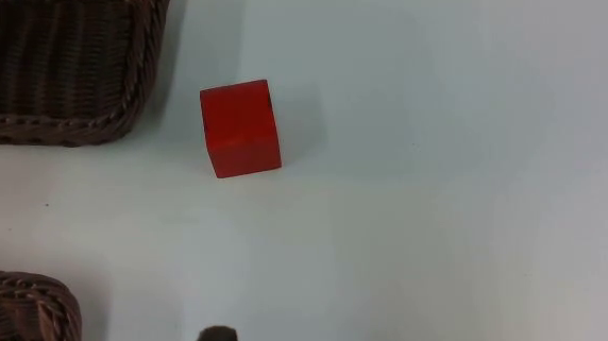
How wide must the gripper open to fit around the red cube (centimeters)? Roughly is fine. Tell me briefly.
Looks like 5 centimetres.
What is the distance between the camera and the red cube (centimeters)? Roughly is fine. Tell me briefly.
44 centimetres or so.
